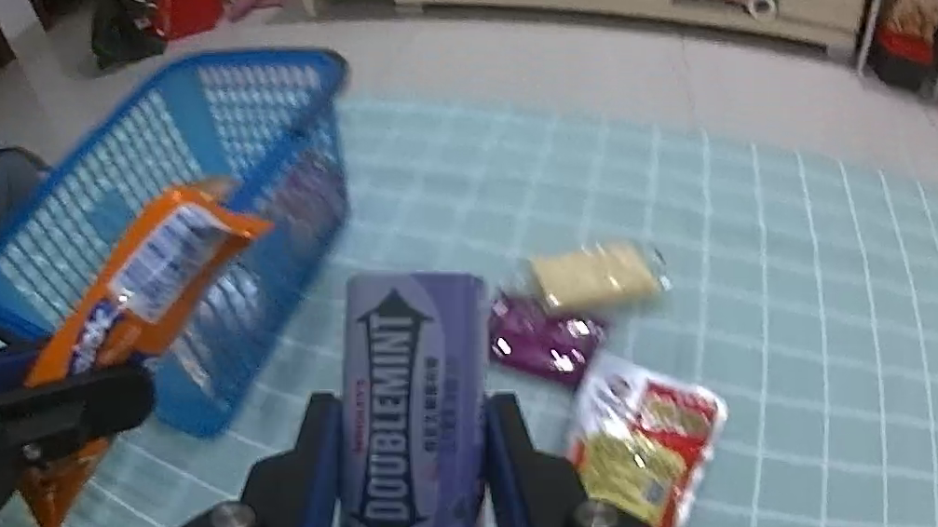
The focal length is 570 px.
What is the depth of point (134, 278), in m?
0.12
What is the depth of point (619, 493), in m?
0.26
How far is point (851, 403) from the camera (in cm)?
26.8
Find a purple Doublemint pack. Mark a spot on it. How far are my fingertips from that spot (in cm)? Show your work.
Where the fingertips would meet: at (416, 419), depth ≈ 12.9 cm
Purple Doublemint pack: at (414, 450), depth ≈ 10.0 cm
Forward = object depth − fingertip depth = 10.0 − 12.9 = -2.9 cm
Right of the fingertips ≈ -0.1 cm
Down from the fingertips ≈ -0.2 cm
Distance = √(forward² + right² + down²) = √((-2.9)² + (-0.1)² + (-0.2)²) = 2.9 cm
